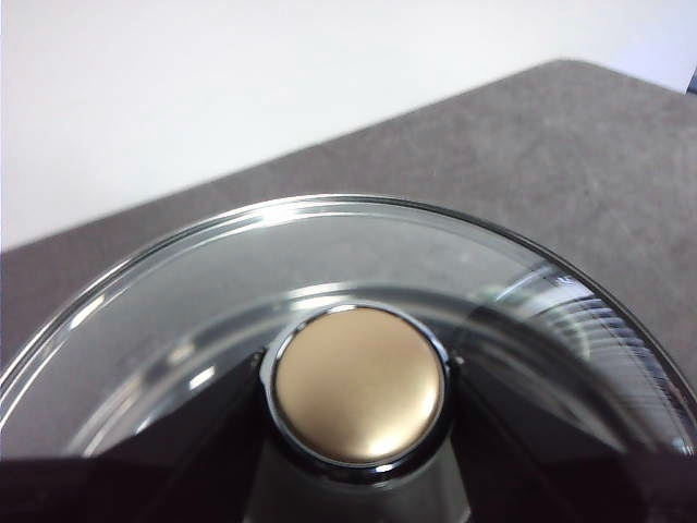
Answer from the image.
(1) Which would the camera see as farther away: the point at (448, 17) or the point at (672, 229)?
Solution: The point at (448, 17)
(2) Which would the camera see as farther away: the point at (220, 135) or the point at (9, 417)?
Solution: The point at (220, 135)
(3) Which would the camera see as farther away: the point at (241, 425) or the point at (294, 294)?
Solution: The point at (294, 294)
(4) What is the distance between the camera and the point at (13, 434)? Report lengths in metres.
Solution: 0.147 m
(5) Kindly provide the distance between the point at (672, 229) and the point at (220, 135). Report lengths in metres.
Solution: 0.506 m
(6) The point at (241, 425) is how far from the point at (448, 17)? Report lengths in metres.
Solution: 0.712 m
